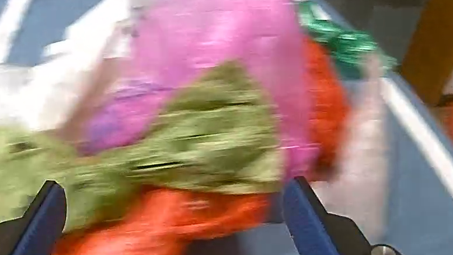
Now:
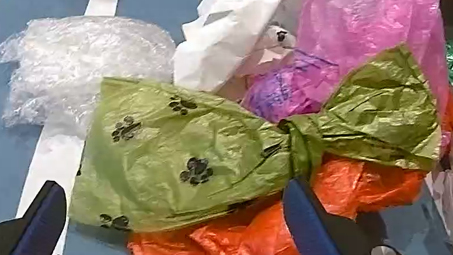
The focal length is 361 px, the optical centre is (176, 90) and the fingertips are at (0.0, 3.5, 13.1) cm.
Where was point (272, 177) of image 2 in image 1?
[84, 211]
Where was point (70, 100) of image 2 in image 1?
out of view
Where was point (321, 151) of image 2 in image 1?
[133, 183]
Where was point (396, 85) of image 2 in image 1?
[223, 104]
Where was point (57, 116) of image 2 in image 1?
out of view
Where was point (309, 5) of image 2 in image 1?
[142, 32]
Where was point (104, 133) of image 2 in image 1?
out of view
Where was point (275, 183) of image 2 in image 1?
[88, 216]
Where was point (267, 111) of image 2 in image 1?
[93, 145]
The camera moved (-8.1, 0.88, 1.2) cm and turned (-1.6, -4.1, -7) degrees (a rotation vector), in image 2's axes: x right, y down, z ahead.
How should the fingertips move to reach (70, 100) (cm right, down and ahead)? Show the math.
Match in image 1: out of view, so can't triangulate
Estimated depth ≈ 20.2 cm
Right of the camera ≈ -6.1 cm
Down from the camera ≈ 0.6 cm
From the fingertips = (right, down, depth) - fingertips = (-6.1, 0.6, 20.2) - (0.0, 3.5, 13.1) = (-6.1, -2.9, 7.1) cm
Between the fingers? no
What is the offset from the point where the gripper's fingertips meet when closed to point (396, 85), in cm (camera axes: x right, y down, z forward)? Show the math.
Match in image 1: (223, 104)
Lens distortion: too large to triangulate
Estimated depth ≈ 16.9 cm
Right of the camera ≈ 11.9 cm
Down from the camera ≈ -0.3 cm
From the fingertips = (right, down, depth) - fingertips = (11.9, -0.3, 16.9) - (0.0, 3.5, 13.1) = (11.9, -3.8, 3.8) cm
Between the fingers? no
